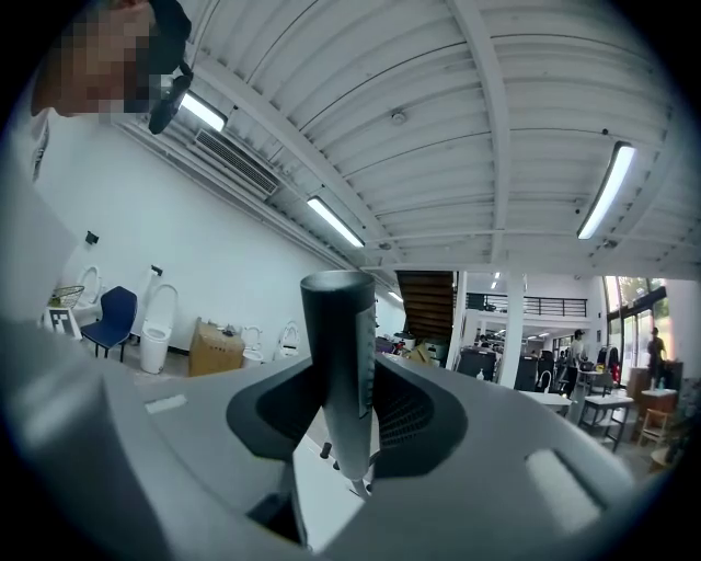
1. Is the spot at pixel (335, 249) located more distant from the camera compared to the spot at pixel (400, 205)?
yep
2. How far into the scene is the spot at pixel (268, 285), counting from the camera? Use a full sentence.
The scene depth at the spot at pixel (268, 285) is 9.5 ft.
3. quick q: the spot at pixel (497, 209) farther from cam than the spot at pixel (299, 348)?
nope
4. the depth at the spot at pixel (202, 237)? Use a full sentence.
Along the camera's viewing axis, the spot at pixel (202, 237) is 6.5 ft out.
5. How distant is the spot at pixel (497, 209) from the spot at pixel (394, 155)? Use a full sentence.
Measured in 3D, the distance from the spot at pixel (394, 155) to the spot at pixel (497, 209) is 4.1 ft.
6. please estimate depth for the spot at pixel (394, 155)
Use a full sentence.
Measured from the camera, the spot at pixel (394, 155) is 4.6 ft away.
